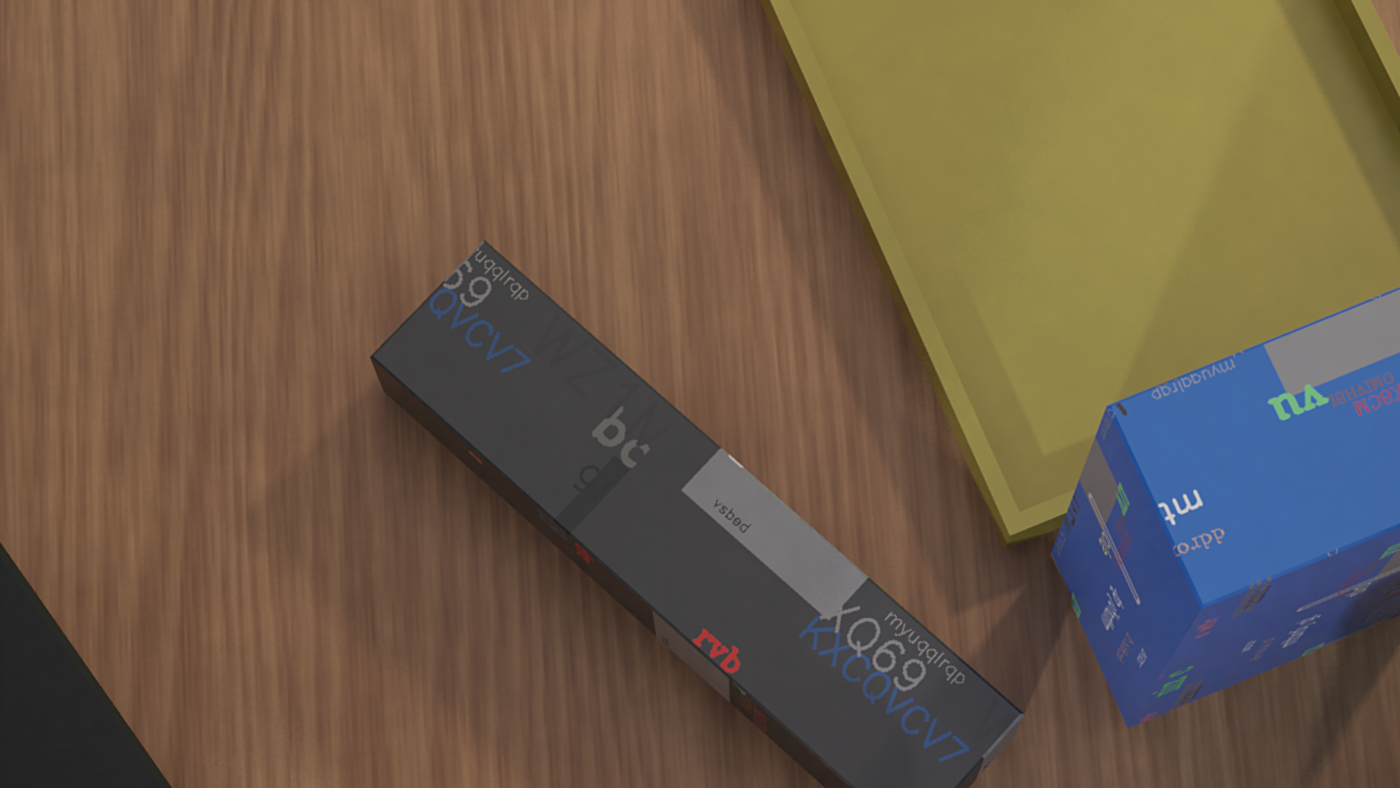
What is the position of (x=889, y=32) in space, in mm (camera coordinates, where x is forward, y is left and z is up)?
(1005, -58, 110)

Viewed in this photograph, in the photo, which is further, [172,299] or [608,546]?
[172,299]

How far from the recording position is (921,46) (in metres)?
1.003

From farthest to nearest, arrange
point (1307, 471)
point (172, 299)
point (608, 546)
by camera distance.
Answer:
point (172, 299) > point (608, 546) > point (1307, 471)

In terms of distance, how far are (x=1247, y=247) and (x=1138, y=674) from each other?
0.502ft

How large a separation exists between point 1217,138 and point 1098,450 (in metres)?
0.191

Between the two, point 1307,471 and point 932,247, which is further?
point 932,247

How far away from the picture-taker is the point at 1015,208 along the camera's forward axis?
3.244 ft

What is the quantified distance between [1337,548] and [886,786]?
0.168 meters

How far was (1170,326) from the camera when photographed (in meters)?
0.978

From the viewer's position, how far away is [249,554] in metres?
0.967

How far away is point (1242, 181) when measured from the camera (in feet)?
3.248

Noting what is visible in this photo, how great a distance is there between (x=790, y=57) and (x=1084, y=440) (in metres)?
0.146

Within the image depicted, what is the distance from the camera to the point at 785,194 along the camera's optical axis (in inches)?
39.16

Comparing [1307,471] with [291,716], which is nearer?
[1307,471]

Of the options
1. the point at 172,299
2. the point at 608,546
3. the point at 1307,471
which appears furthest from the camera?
the point at 172,299

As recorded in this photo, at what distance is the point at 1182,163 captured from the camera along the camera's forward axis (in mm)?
992

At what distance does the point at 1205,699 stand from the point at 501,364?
0.735 feet

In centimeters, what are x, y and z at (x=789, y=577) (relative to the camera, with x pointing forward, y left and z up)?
(92.4, -2.5, -5.1)

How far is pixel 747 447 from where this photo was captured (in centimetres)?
97.3

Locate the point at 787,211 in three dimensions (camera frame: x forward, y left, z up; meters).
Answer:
(0.993, -0.026, 0.055)

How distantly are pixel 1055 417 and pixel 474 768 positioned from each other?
19.8 centimetres

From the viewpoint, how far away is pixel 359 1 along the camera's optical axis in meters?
1.014
